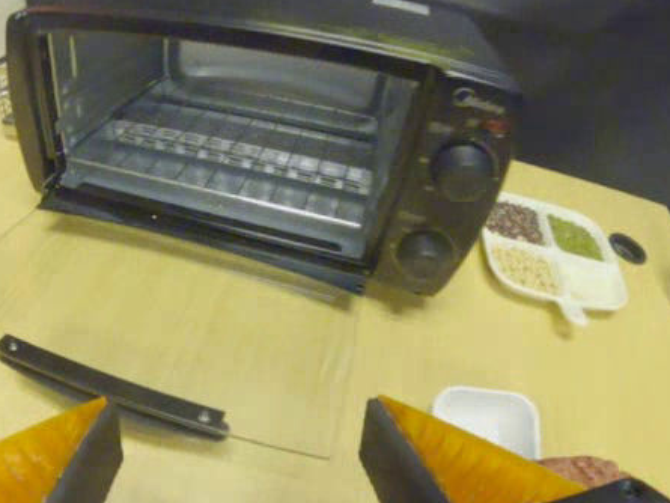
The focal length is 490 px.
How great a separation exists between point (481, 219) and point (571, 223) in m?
0.245

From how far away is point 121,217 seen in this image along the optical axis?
0.368m

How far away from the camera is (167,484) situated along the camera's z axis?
9.81 inches

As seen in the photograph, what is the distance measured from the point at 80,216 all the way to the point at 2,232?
81 mm

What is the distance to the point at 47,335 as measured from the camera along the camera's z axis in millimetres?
305

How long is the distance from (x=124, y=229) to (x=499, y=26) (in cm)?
55.7

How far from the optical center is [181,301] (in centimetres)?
35.1

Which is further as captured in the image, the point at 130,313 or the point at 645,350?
the point at 645,350

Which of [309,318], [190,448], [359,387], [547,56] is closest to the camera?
[190,448]

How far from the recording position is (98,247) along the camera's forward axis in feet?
1.221

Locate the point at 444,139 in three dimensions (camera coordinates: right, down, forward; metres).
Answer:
(0.067, -0.074, 0.281)

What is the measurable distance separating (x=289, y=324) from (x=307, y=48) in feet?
0.710

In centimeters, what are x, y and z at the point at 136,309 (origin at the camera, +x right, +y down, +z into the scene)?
(-14.4, 5.0, 33.8)

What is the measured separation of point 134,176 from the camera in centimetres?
37.3

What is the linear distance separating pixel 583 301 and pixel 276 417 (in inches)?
11.79

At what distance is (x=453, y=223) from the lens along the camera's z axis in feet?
1.065

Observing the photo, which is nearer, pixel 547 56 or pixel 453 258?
pixel 453 258

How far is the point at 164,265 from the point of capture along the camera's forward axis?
0.373 metres

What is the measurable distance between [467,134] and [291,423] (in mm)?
230

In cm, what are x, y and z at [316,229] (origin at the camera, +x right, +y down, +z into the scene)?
(-1.4, -1.9, 38.1)

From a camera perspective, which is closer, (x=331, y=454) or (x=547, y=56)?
(x=331, y=454)

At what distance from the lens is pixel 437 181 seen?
294mm

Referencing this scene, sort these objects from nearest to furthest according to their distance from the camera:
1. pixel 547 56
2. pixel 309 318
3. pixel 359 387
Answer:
1. pixel 359 387
2. pixel 309 318
3. pixel 547 56
